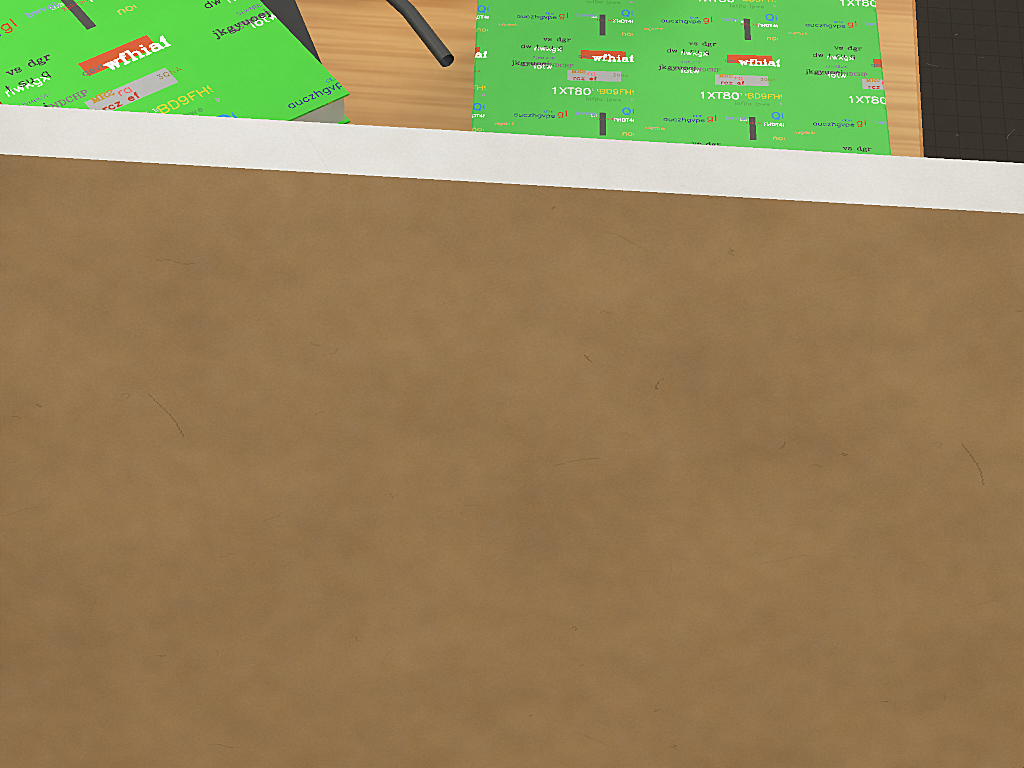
The surface at column 821, row 11 lies at roughly 48.7 inches from the camera.
The z-distance from the camera to the surface at column 740, row 539 is 33.9 inches.
In this image, the depth of the surface at column 929, row 39 is roughly 107.5 inches.
